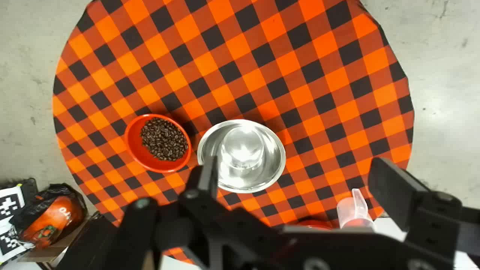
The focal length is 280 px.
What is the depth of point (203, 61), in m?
0.60
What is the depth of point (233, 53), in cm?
58.2
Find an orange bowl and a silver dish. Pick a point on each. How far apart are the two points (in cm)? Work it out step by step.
Orange bowl: at (135, 138), depth ≈ 67.5 cm
Silver dish: at (243, 150), depth ≈ 68.6 cm
Gap across the image ≈ 26.7 cm
Depth gap = 68.6 - 67.5 = 1.1 cm
Distance = sqrt(gap across the image^2 + depth gap^2) = sqrt(26.7^2 + 1.1^2) = 26.7 cm
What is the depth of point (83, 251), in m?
1.73
